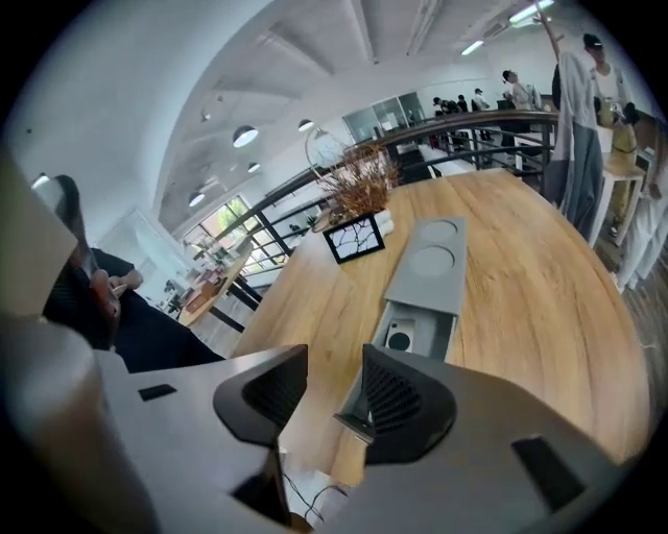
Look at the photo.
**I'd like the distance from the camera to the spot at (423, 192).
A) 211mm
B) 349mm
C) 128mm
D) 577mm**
D) 577mm

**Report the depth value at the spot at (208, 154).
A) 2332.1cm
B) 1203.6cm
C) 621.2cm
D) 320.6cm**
D) 320.6cm

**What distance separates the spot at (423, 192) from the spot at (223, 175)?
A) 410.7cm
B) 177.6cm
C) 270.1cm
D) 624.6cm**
D) 624.6cm

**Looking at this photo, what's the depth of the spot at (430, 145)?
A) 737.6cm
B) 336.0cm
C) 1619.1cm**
B) 336.0cm

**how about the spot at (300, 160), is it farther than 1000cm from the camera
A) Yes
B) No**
B) No

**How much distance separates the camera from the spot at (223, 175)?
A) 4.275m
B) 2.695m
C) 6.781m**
A) 4.275m

